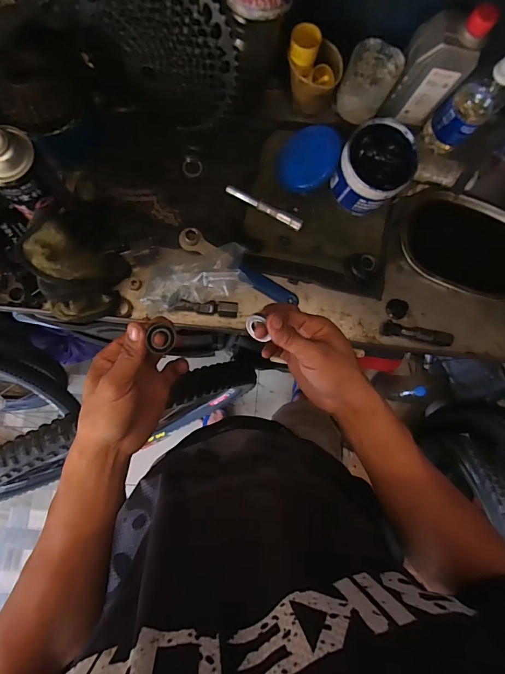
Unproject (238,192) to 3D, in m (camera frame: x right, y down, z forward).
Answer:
(-0.021, -0.217, 0.570)

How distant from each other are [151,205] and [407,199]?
0.40m

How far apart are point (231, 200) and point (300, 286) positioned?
0.17 metres

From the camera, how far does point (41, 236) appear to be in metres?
0.48

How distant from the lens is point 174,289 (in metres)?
0.51

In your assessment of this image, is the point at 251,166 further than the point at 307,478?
Yes

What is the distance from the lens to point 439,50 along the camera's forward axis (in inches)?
18.64

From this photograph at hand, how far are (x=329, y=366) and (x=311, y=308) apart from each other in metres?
0.21

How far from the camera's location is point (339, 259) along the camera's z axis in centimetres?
57.1

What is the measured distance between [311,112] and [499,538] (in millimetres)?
613

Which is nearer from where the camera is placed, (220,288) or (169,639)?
(169,639)

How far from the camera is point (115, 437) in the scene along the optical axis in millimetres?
352

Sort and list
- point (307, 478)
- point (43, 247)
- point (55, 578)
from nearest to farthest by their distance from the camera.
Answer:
1. point (55, 578)
2. point (307, 478)
3. point (43, 247)

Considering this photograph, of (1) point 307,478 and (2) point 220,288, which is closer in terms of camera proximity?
(1) point 307,478

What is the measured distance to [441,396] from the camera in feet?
4.49

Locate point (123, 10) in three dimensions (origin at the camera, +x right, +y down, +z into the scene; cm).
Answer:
(-15.1, -38.1, 44.3)

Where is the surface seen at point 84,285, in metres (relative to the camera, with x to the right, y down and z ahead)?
(-0.223, -0.069, 0.504)

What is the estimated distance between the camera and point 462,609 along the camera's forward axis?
0.22 metres

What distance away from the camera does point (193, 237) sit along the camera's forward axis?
0.55 meters

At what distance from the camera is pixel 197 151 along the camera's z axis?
1.893 ft

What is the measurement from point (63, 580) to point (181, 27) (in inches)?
23.52

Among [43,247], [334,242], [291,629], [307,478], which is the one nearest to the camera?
[291,629]

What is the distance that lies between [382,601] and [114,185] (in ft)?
1.88
